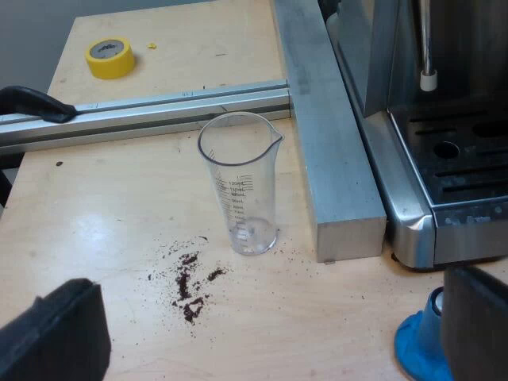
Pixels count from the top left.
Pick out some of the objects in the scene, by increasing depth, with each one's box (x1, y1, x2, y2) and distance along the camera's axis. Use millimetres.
blue silicone object: [394, 287, 452, 381]; 311 mm
metal bar: [272, 0, 386, 261]; 347 mm
clear plastic measuring cup: [198, 112, 283, 255]; 359 mm
coffee grounds: [183, 297, 204, 325]; 365 mm
silver espresso machine: [326, 0, 508, 269]; 386 mm
coffee grounds: [175, 270, 191, 301]; 386 mm
coffee grounds: [180, 252, 198, 266]; 399 mm
metal bar: [0, 86, 290, 155]; 490 mm
black clamp handle: [0, 86, 79, 123]; 491 mm
metal bar: [0, 79, 287, 125]; 501 mm
yellow tape roll: [85, 37, 135, 79]; 565 mm

